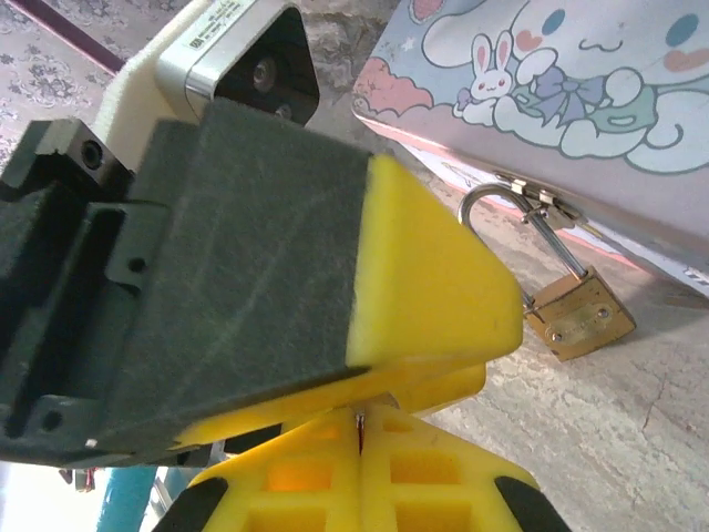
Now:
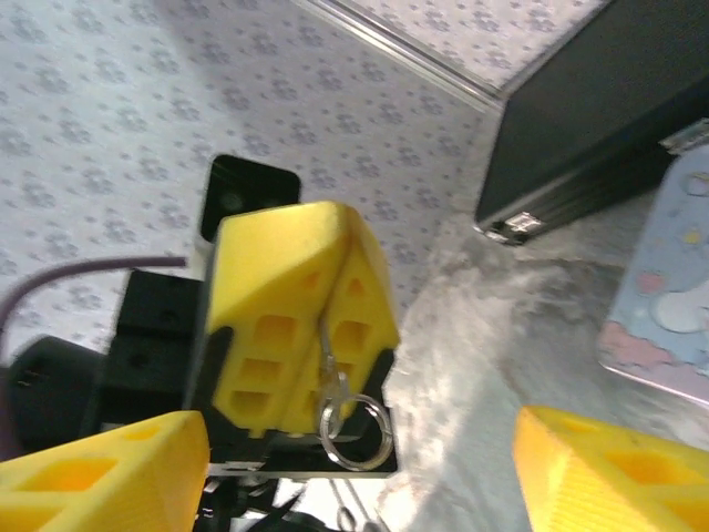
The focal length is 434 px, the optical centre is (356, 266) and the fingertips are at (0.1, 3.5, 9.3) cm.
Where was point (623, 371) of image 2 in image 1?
[373, 119]
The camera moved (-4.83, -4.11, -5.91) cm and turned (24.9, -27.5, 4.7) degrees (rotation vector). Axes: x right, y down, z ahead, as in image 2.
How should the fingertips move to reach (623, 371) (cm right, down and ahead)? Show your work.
Same point in image 1: (373, 119)
Lens distortion: small
With the camera's turn undone = (373, 119) rotated by (-24.9, 27.5, -4.7) degrees = (594, 300)
Shift in y = 300 - 371 = -71 px
Pixels from centre = 300 - 266 = 34 px
Depth = (focal length * move down - pixels from centre * move ahead) / shift = (434 * (-4.11) - 34 * (-5.91)) / (-71) = (-1783.74 - (-200.94)) / (-71) = -1582.8 / (-71) = 22.3 cm
Right of the camera ≈ 13.9 cm
Down from the camera ≈ 5.5 cm
From the fingertips = (right, down, depth) - fingertips = (13.9, 5.5, 22.3) - (0.1, 3.5, 9.3) = (13.8, 2.0, 13.0) cm
Between the fingers? no
